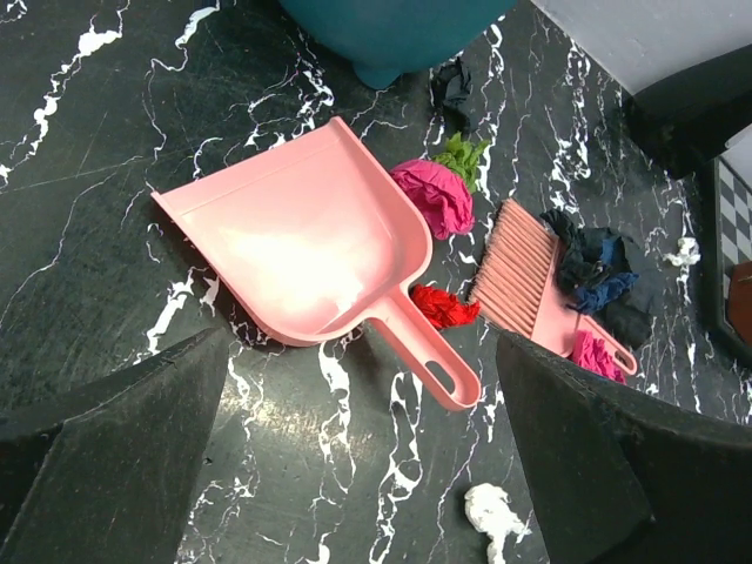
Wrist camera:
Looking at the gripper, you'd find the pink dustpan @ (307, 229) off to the left in this shot.
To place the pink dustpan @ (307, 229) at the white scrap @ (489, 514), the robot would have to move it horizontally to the right in the image.
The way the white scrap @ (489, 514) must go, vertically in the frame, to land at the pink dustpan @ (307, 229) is up.
